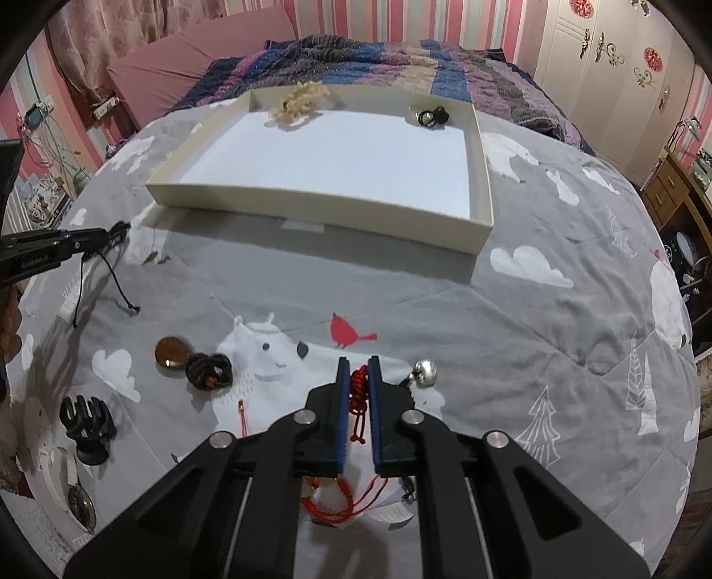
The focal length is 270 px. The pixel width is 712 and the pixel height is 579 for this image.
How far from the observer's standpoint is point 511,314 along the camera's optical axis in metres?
0.169

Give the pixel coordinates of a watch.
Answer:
[78, 502]

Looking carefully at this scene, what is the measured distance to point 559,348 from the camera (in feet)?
0.505

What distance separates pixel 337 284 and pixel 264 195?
0.089 metres

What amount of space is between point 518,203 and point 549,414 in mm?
189

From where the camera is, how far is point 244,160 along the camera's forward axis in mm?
263

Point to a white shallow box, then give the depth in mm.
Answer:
[311,208], 194 mm

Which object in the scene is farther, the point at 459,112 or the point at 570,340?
the point at 459,112

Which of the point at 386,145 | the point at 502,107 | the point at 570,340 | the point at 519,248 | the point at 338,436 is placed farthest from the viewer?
the point at 502,107

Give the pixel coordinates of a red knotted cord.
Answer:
(358,391)

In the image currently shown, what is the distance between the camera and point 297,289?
18.2cm

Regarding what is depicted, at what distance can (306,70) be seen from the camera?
105.6cm

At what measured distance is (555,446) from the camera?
12.2 centimetres

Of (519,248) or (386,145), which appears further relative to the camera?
(386,145)

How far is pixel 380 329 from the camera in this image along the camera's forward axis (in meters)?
0.167

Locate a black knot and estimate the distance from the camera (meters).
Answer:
[202,373], 0.136 meters

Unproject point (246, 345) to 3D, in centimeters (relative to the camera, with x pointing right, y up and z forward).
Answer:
(-7.0, -3.3, 16.3)

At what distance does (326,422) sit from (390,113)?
36.0 cm

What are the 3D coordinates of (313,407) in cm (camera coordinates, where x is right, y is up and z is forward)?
(-1.4, -3.6, 8.1)

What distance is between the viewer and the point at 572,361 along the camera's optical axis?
14.8 cm

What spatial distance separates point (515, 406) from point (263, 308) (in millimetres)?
176

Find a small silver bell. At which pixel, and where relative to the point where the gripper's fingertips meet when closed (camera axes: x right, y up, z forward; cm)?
[425, 372], offset (3.9, -1.0, 2.3)
